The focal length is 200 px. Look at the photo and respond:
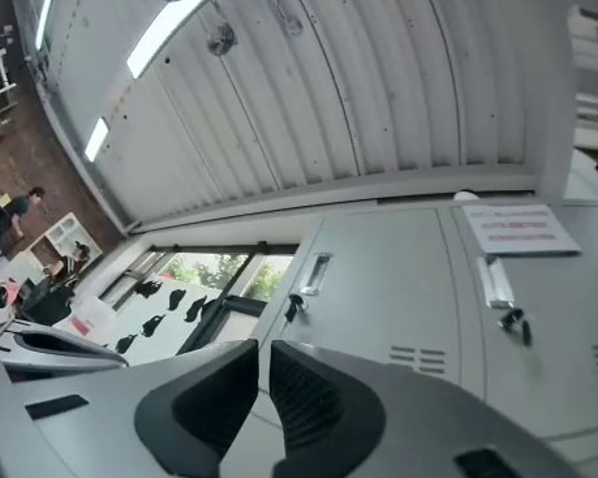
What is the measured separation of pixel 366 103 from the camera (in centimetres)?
114.0

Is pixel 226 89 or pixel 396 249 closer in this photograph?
pixel 396 249

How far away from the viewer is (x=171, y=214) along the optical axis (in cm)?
267.3

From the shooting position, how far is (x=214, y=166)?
1834mm

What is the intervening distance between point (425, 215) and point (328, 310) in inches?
11.46

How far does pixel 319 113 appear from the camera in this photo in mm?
1273

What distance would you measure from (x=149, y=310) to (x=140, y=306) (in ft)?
0.780

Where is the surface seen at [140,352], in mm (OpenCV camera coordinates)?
(-1306, 969, 1179)

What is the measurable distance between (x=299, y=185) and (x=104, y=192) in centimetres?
393.3

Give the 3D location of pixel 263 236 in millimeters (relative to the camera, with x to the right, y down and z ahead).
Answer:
(-329, -24, 1826)

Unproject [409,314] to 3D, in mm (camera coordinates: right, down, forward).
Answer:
(152, 100, 245)

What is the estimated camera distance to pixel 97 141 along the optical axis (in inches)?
63.72

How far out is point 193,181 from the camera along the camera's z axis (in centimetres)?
206.8

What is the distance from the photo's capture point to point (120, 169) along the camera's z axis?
7.833 ft

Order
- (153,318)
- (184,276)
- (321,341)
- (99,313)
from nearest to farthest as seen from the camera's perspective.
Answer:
(321,341) → (99,313) → (153,318) → (184,276)

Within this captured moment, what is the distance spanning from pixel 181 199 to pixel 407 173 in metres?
2.573

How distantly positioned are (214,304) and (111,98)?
2.928m

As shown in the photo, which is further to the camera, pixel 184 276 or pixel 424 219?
pixel 184 276

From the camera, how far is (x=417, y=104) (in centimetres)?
104.2

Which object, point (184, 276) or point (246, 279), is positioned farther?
point (184, 276)

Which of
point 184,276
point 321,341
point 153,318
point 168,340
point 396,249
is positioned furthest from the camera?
point 184,276

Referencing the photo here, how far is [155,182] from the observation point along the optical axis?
2.316 metres

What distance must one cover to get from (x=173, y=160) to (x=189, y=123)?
1.974 ft
